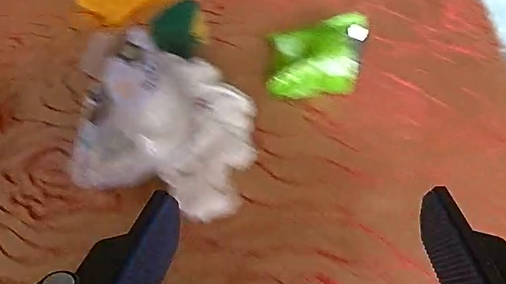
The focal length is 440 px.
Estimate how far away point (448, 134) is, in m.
0.230
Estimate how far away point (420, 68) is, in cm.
27.4
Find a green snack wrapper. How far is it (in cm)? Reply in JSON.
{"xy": [318, 59], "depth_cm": 25.3}
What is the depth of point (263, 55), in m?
0.291
